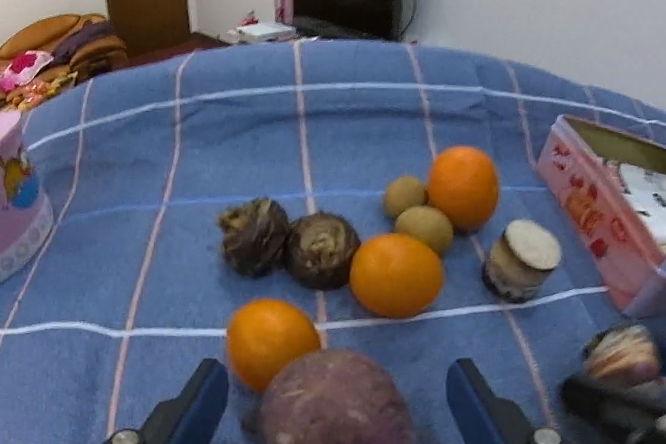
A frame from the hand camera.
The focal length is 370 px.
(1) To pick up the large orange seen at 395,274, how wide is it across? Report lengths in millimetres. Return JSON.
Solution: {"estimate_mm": 38}
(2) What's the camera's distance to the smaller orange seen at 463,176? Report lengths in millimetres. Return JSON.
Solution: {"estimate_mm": 177}
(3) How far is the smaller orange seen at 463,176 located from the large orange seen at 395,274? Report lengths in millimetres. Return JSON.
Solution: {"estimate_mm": 70}
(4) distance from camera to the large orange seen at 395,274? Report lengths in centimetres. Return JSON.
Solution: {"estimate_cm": 14.7}
